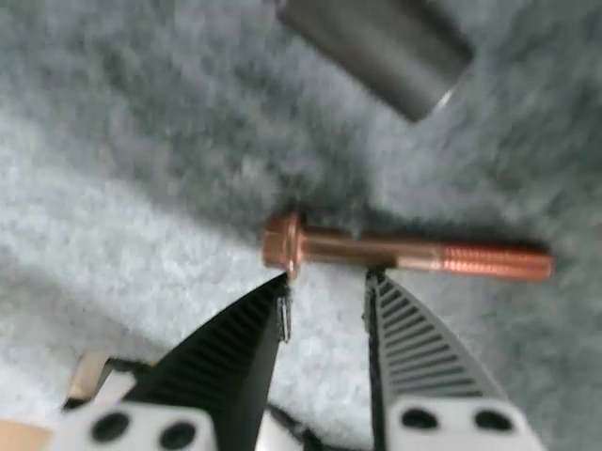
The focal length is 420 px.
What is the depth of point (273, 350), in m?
0.118
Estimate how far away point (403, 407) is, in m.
0.074
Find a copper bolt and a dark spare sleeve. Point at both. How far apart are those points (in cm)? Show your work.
Copper bolt: pixel (395, 255), depth ~ 11.8 cm
Dark spare sleeve: pixel (376, 42), depth ~ 7.8 cm
Difference in the image plane ~ 4.3 cm
Depth difference = 11.8 - 7.8 = 4.0 cm
Straight-line distance = sqrt(difference in the image plane**2 + depth difference**2) = sqrt(4.3**2 + 4.0**2) = 5.9 cm
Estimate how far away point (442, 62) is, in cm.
7.8
